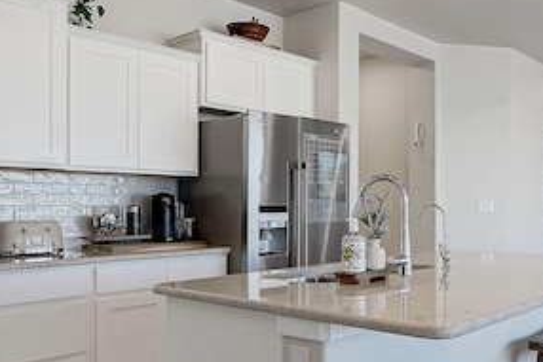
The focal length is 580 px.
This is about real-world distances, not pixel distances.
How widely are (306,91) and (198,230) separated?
1.36m

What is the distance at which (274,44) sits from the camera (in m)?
4.83

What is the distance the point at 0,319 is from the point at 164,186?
1494mm

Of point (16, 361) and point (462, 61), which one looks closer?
point (16, 361)

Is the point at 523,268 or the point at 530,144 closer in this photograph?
the point at 523,268

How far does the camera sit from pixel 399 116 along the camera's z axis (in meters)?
5.89

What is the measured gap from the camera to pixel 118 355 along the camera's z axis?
11.0 feet

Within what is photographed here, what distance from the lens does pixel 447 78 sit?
5470 millimetres

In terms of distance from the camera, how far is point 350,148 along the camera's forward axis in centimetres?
445

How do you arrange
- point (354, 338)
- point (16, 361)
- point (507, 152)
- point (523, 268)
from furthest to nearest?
point (507, 152) → point (16, 361) → point (523, 268) → point (354, 338)

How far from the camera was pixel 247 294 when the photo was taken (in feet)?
6.05

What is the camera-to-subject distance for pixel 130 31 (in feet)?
13.6

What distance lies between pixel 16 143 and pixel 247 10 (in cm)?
213

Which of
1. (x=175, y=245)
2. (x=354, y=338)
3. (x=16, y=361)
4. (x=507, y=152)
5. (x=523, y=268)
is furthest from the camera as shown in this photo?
(x=507, y=152)

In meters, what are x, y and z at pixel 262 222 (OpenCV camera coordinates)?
(-0.03, 0.27, 3.80)

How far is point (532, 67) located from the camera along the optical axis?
19.1 ft

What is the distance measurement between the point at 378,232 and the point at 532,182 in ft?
13.8

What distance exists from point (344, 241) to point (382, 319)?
0.77 m

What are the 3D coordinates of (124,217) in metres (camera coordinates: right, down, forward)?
(-0.91, 0.24, 4.02)

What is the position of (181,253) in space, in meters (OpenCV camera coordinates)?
(-0.50, 0.43, 3.58)

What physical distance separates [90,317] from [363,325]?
222 cm

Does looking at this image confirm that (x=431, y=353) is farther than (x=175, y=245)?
No

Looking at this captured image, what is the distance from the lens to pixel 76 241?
150 inches
